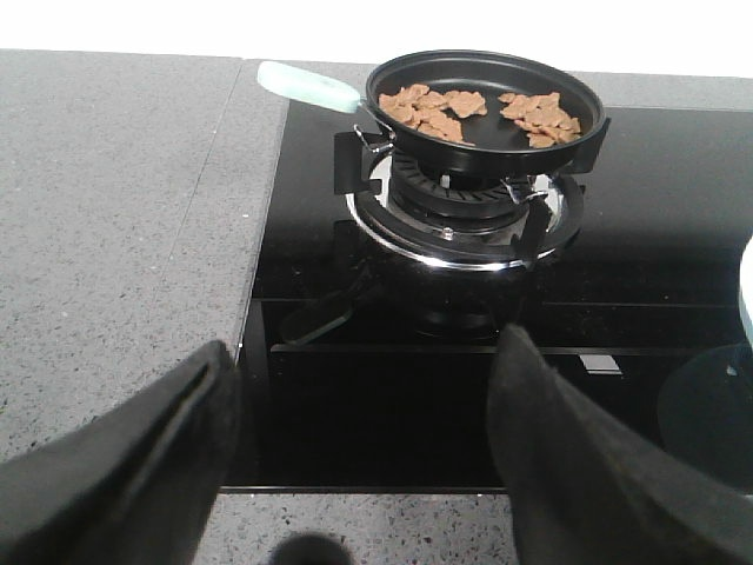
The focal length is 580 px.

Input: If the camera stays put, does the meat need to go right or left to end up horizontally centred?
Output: Left
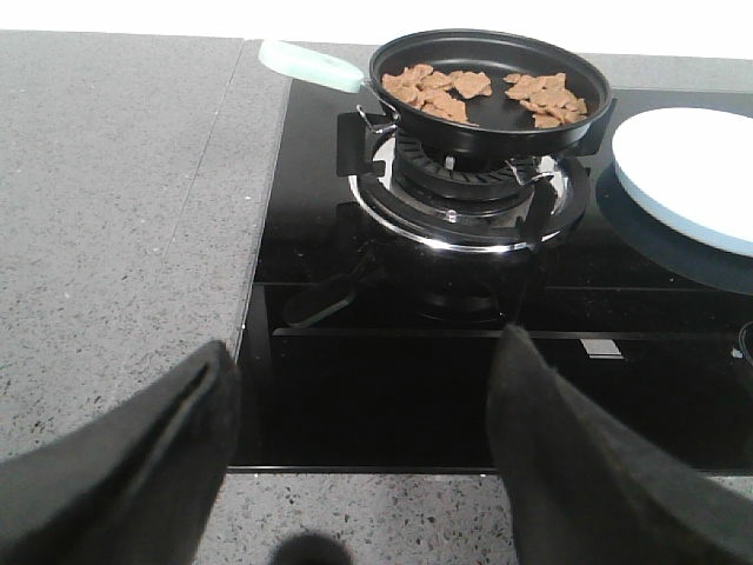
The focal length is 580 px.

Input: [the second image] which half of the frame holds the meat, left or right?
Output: Right
